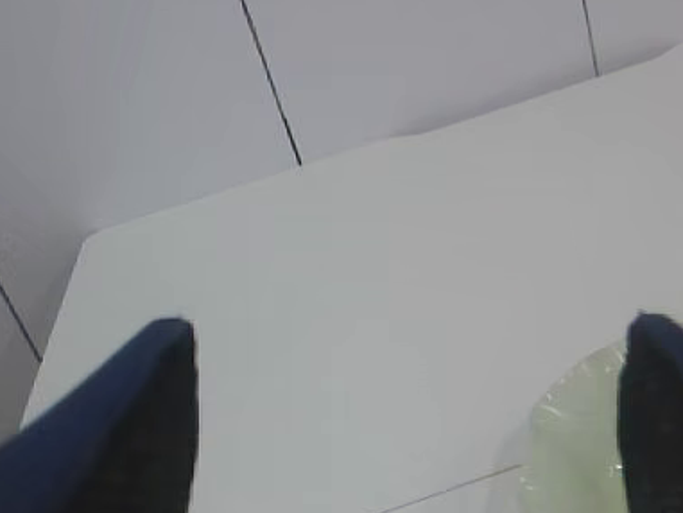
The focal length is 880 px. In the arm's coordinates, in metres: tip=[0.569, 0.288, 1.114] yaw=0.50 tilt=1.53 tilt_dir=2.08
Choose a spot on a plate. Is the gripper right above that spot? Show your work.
Plate: at (579, 461)
Going straight down, the gripper lands: below the image
Error right in the image ≈ 0.042 m
Error up in the image ≈ 0.305 m
Image right, in the arm's axes = (cos(yaw), sin(yaw)) = (cos(0.50), sin(0.50)) = (0.878, 0.479)
Image up, in the arm's axes = (-sin(yaw), cos(yaw)) = (-0.479, 0.878)
Move = error right × image right + error up × image up = 0.042 × (0.878, 0.479) + 0.305 × (-0.479, 0.878) = (-0.109, 0.288) m
New position = tip + move = (0.569, 0.288) + (-0.109, 0.288) = (0.460, 0.576) m
Distance to move = √((-0.109)² + 0.288²) = 0.308 m
Lined up (within 0.02 m)? 0.308 ≥ 0.02, so no
